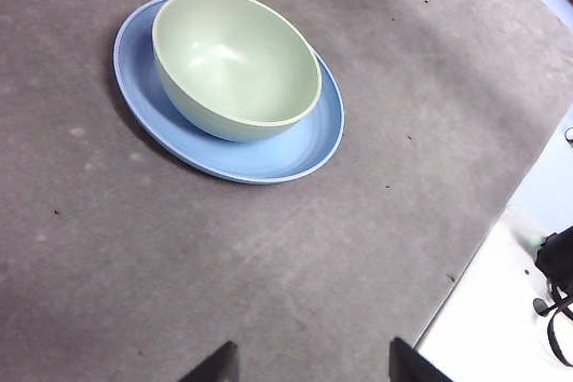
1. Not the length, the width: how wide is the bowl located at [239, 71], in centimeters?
13.5
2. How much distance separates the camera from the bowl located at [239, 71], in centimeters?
45.9
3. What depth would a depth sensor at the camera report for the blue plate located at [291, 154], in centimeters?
43.9
